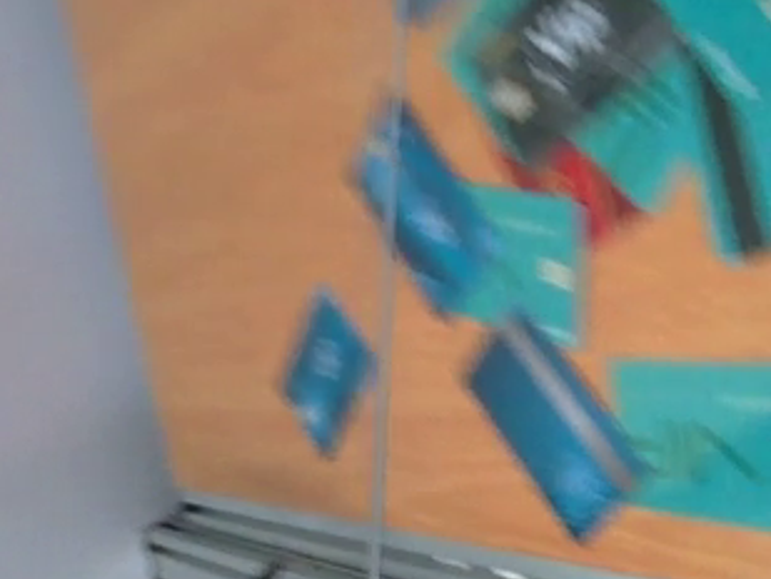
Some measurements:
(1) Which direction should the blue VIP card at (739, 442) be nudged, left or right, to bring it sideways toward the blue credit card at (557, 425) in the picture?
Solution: Left.
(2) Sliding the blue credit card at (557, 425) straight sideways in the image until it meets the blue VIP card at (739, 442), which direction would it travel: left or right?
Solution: Right.
